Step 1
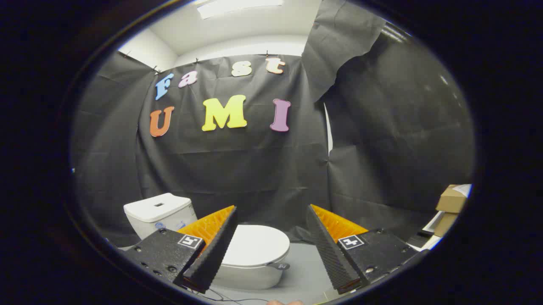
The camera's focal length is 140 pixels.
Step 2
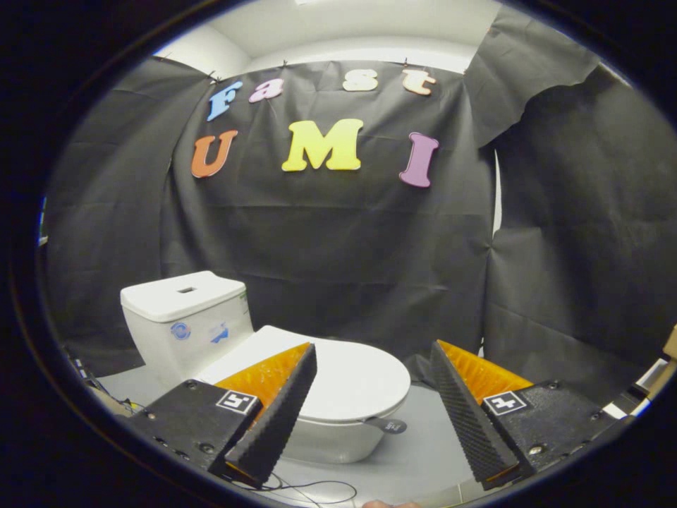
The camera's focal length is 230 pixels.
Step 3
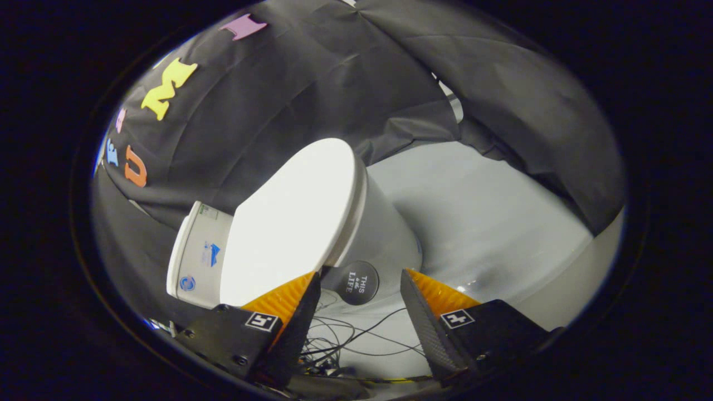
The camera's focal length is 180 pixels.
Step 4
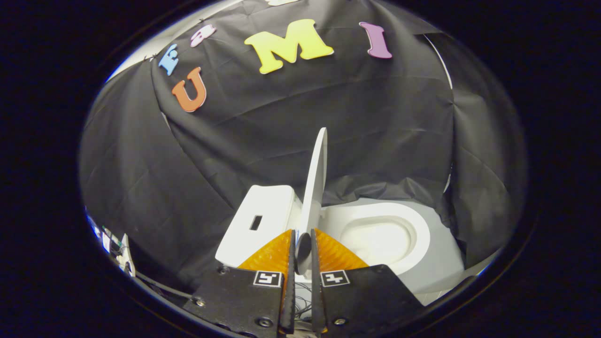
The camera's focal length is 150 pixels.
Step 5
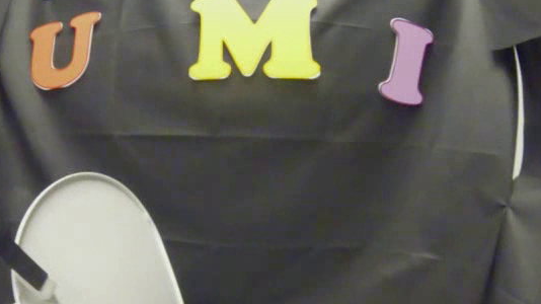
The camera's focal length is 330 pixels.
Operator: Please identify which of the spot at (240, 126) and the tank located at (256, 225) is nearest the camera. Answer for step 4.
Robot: The tank located at (256, 225).
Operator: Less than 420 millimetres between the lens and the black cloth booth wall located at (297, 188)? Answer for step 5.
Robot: No.
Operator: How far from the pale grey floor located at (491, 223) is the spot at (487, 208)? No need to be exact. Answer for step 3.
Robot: About 56 millimetres.
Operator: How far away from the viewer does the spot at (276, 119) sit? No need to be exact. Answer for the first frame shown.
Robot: About 1099 millimetres.
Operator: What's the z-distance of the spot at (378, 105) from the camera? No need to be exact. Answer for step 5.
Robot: About 966 millimetres.
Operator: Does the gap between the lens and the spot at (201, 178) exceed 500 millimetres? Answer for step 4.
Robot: Yes.
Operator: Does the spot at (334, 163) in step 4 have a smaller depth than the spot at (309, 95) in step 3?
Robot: No.
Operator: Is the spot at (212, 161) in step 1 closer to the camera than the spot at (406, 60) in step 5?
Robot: No.
